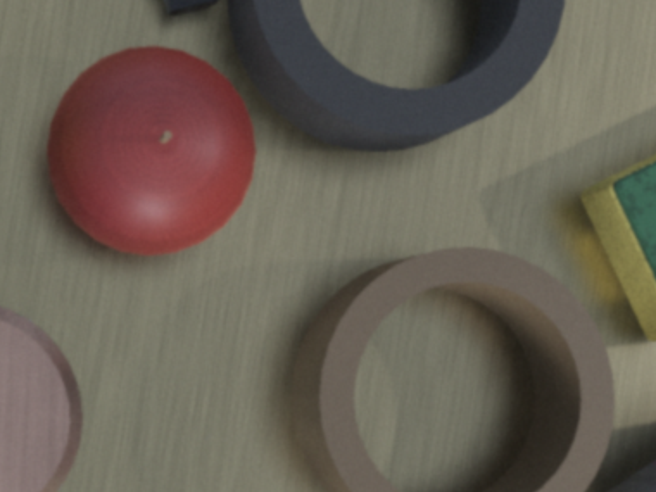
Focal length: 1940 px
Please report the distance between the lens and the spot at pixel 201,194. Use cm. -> About 61.2 centimetres.
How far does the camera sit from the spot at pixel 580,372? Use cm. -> About 64.4 centimetres.
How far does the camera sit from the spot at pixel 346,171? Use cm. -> About 68.2 centimetres.
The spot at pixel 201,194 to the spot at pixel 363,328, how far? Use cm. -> About 7.0 centimetres.
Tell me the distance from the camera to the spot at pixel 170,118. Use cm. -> About 60.6 centimetres.
